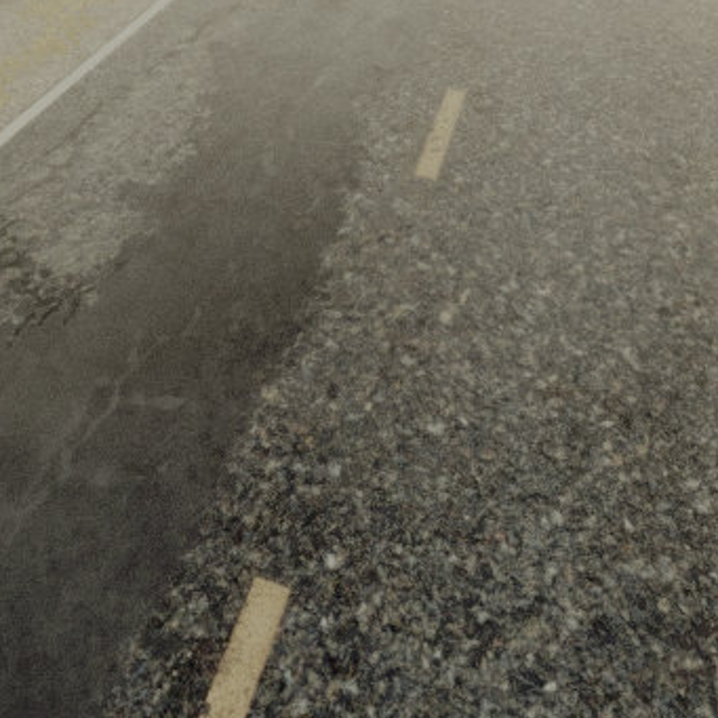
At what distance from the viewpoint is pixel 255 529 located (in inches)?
126

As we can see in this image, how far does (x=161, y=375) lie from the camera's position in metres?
3.81

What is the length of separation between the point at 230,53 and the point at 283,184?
2.44 metres

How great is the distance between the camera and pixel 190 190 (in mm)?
5078

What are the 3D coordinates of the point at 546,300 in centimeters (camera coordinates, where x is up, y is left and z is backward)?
(38, -118, -453)

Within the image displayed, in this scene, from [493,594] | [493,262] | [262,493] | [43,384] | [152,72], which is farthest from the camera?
[152,72]

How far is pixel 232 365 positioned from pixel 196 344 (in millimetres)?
284

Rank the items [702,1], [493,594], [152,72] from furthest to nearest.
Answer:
[702,1], [152,72], [493,594]

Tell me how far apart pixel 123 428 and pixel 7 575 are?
3.06 ft

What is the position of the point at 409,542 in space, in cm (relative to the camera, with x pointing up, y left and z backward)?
(-88, -22, -326)

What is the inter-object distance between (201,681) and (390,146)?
14.3 ft

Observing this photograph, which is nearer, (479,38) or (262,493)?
(262,493)

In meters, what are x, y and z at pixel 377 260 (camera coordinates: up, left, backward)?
(0.67, -0.10, -4.64)

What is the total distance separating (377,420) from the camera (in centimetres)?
373

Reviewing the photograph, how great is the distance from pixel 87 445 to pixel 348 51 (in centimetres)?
508

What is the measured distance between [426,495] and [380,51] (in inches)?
200

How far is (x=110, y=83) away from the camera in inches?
248

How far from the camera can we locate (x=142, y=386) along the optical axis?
374 cm

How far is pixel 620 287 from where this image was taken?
4.69 meters

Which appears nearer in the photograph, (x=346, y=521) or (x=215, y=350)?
(x=346, y=521)

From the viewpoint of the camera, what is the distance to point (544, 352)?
4.21 metres

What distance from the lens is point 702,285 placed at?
480 cm
